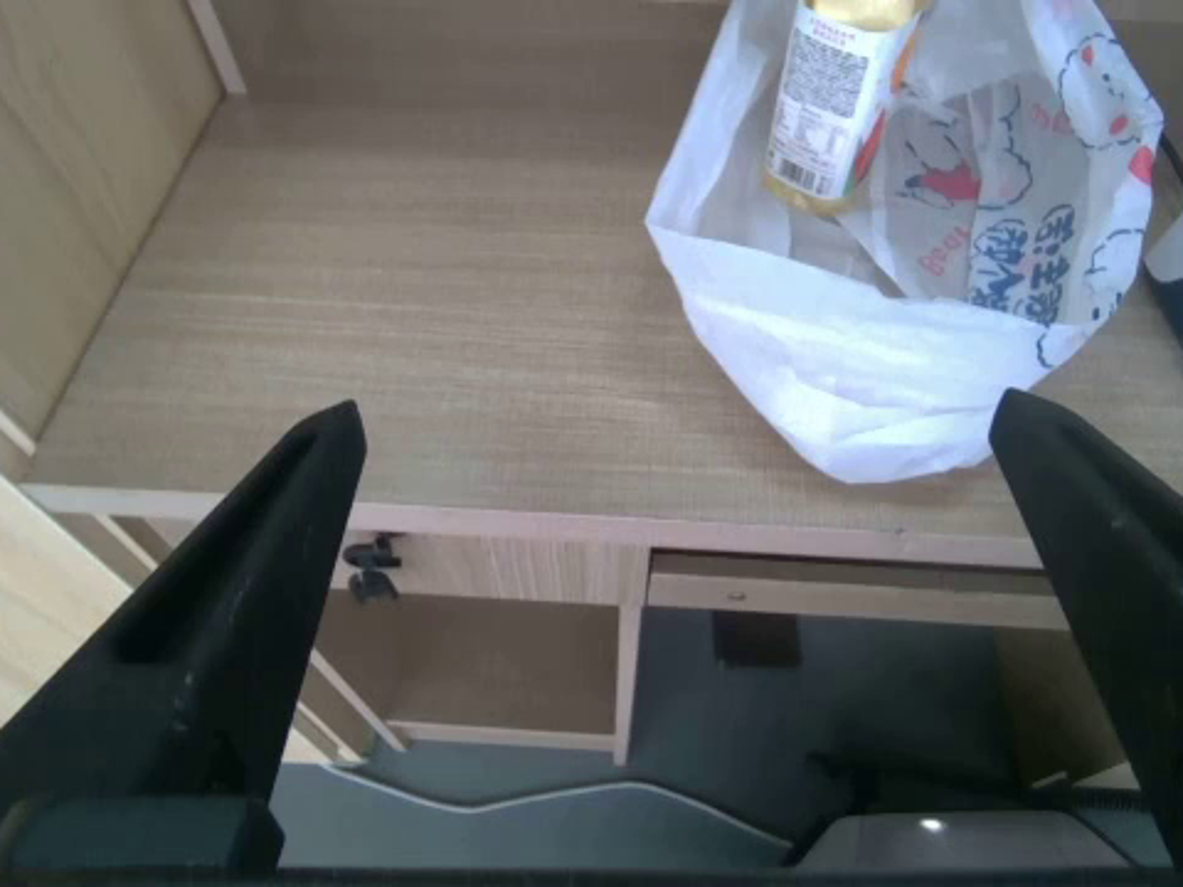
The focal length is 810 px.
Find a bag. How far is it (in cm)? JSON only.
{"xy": [920, 272], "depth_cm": 47.3}
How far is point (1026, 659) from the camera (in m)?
1.00
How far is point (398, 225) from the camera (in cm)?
50.1
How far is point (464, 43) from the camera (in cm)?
61.8
